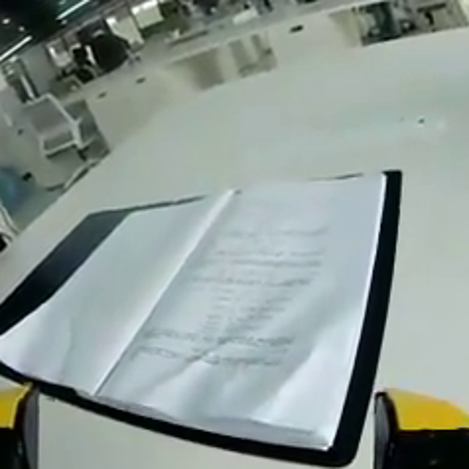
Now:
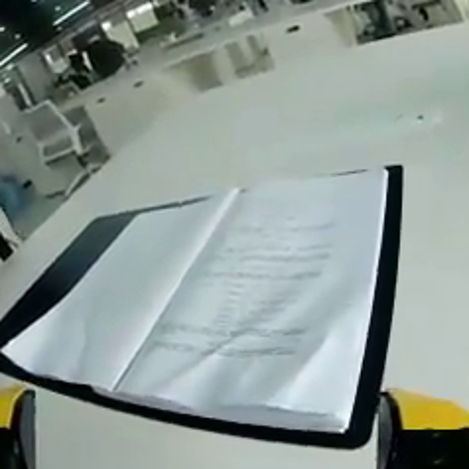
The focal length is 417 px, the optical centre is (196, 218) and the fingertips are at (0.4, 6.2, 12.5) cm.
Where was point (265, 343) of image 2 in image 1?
[251, 352]
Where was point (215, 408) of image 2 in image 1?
[198, 418]
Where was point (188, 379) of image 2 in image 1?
[171, 386]
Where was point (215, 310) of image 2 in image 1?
[203, 316]
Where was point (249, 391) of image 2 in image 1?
[232, 401]
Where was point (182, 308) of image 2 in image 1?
[168, 312]
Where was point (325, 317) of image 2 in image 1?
[314, 326]
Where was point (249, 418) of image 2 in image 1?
[232, 430]
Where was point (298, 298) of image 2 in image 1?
[287, 306]
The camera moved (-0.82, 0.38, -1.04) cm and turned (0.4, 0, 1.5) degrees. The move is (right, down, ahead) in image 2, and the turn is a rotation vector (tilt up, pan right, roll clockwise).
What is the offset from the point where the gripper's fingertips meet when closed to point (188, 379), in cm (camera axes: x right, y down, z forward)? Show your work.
Same point in image 1: (171, 386)
Lens distortion: large, but it has little effect on this depth
Corrected for the turn = (171, 386) rotated by (-0.4, 0, -1.5) degrees = (175, 390)
Disparity in x = 175 - 188 = -13 px
Pixels from centre = 175 - 196 = -21 px
Depth = (focal length × move right - pixels from centre × move ahead) / disparity = (417 × (-0.82) - (-21) × (-1.04)) / (-13) = (-341.94 - 21.84) / (-13) = -363.78 / (-13) = 28.0 cm
Right of the camera ≈ -0.6 cm
Down from the camera ≈ 11.4 cm
From the fingertips = (right, down, depth) - fingertips = (-0.6, 11.4, 28.0) - (0.4, 6.2, 12.5) = (-1.0, 5.2, 15.5) cm
Would closing now pinch that exact spot? no
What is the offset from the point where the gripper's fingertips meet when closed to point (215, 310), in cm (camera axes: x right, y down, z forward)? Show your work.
Same point in image 1: (203, 316)
Lens distortion: small
Corrected for the turn = (203, 316) rotated by (-0.4, 0, -1.5) degrees = (206, 319)
Disparity in x = 206 - 215 = -9 px, too small to triangulate
Estimated depth ≈ 34.5 cm
Right of the camera ≈ 1.6 cm
Down from the camera ≈ 7.8 cm
From the fingertips = (right, down, depth) - fingertips = (1.6, 7.8, 34.5) - (0.4, 6.2, 12.5) = (1.2, 1.6, 22.0) cm
Would closing now pinch that exact spot? no
